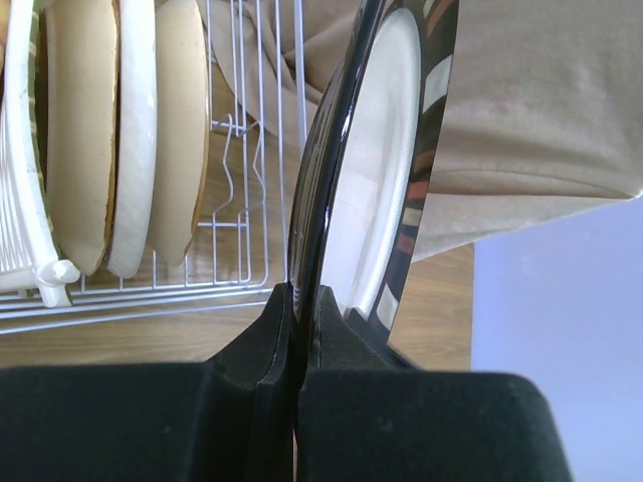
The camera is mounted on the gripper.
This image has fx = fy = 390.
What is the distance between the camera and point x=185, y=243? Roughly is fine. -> approx. 25 cm
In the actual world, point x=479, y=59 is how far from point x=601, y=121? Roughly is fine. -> approx. 9 cm
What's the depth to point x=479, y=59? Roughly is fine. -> approx. 29 cm
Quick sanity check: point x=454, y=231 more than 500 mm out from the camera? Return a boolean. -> false
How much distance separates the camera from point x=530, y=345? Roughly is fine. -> approx. 75 cm
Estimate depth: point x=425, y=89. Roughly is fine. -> approx. 22 cm
